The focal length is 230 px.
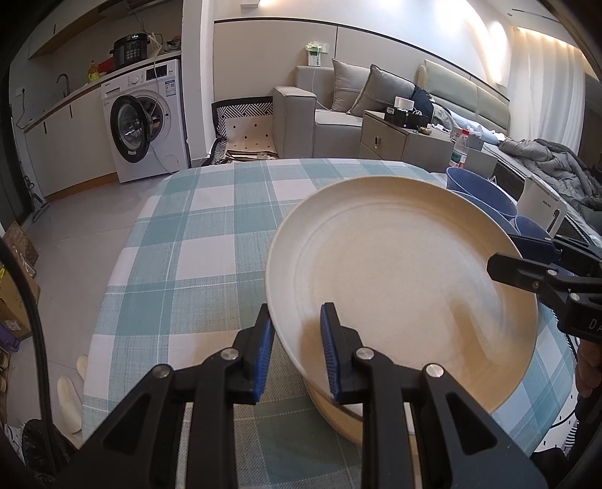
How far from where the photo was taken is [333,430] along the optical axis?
0.144 m

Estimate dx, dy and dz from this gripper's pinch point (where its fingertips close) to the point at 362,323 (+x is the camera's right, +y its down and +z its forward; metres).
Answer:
(0.038, 0.010, 0.001)

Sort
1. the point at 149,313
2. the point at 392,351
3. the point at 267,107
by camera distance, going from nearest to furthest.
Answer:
the point at 392,351, the point at 149,313, the point at 267,107

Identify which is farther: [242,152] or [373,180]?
[242,152]

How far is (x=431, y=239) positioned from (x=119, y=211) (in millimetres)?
1582

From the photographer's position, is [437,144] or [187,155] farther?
[187,155]

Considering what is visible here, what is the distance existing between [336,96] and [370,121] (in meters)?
0.780

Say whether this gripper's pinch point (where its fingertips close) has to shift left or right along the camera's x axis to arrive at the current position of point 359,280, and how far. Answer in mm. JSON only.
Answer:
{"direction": "right", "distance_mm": 40}

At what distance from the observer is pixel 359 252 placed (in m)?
0.165

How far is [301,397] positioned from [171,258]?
0.754ft

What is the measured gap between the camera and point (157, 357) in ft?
0.572

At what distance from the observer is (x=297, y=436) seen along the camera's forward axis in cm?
14.0

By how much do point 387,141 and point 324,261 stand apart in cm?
96.1

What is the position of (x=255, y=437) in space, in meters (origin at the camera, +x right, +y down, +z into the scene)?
(-0.035, 0.149, 0.136)

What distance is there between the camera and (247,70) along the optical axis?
1464 mm

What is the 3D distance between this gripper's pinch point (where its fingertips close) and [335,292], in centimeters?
2.8

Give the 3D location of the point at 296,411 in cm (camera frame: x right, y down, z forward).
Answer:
(-0.3, 13.3, 15.6)

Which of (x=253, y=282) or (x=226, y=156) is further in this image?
(x=226, y=156)

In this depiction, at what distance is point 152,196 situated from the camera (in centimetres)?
38.3

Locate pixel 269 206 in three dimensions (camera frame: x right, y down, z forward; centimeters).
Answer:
(-4.9, -7.0, 36.5)

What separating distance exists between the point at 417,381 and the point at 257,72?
2130mm

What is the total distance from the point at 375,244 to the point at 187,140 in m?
1.625

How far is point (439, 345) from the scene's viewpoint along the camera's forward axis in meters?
0.122

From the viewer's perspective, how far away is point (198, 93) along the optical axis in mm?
1138

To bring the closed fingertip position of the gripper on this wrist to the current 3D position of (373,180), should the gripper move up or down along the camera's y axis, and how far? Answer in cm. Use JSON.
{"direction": "up", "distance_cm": 9.4}

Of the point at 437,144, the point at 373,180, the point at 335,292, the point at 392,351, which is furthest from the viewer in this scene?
the point at 437,144

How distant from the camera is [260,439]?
135 mm
